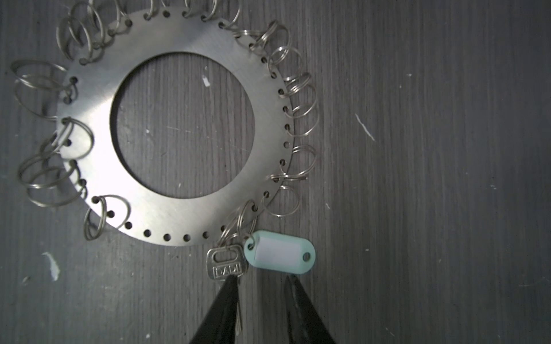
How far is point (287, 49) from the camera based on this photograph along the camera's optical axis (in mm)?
135

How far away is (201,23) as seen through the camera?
0.126 meters

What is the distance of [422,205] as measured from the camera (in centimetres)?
14.8

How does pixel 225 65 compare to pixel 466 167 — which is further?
pixel 466 167

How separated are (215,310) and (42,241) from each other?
4.43 inches

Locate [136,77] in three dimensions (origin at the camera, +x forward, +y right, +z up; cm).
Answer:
(11.9, -7.8, 5.6)

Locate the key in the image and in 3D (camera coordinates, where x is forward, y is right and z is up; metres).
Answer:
[227, 265], at (0.122, -0.023, -0.055)

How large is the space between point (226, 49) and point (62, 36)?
95 mm

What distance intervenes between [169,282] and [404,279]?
165mm

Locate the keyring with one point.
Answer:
(86,119)

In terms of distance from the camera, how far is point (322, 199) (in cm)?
13.5

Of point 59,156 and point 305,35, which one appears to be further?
point 305,35

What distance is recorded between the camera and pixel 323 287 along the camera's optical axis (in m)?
0.133

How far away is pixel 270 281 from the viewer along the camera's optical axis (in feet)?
0.417

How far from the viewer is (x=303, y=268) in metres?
0.129

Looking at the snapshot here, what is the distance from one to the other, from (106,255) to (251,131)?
111mm

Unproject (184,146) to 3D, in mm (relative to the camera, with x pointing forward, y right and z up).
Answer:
(122, -50, 16)

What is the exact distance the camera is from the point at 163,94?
0.121 metres
